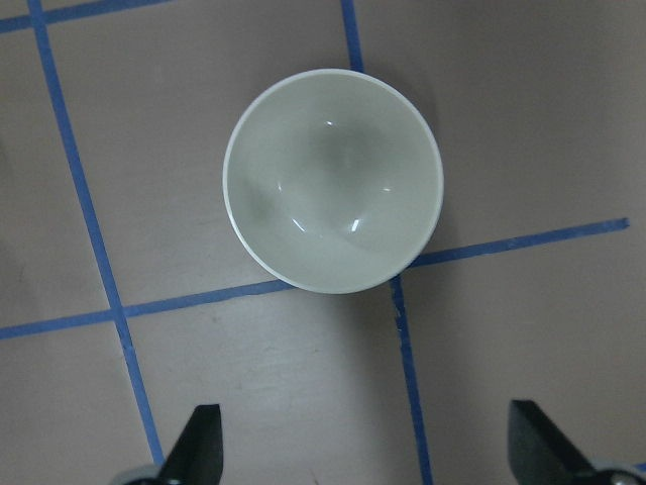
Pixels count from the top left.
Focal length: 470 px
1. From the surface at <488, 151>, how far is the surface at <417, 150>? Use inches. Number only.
3.1
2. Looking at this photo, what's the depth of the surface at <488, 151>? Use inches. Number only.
15.5
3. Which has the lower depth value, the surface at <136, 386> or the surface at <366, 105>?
surface at <366, 105>
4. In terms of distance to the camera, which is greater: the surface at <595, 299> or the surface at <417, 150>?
surface at <595, 299>
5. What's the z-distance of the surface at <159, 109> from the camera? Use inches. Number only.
14.9
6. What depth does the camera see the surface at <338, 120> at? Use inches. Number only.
15.1
